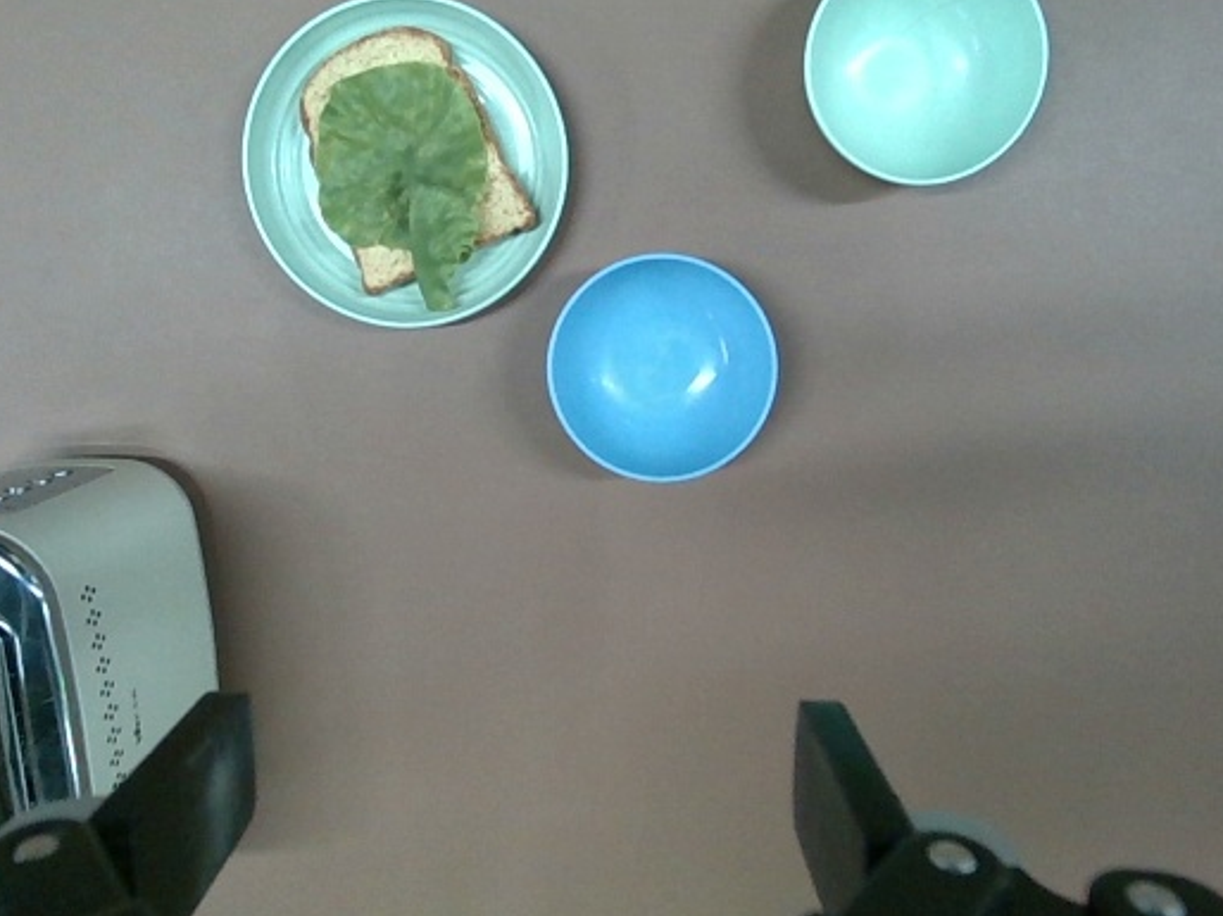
### Splitting the image down the middle, would the right piece hold more or less of the green bowl near (926,36) than the left piece?
more

### If this photo were mirrored left to right, would the green bowl near (926,36) end up on the left half?
yes

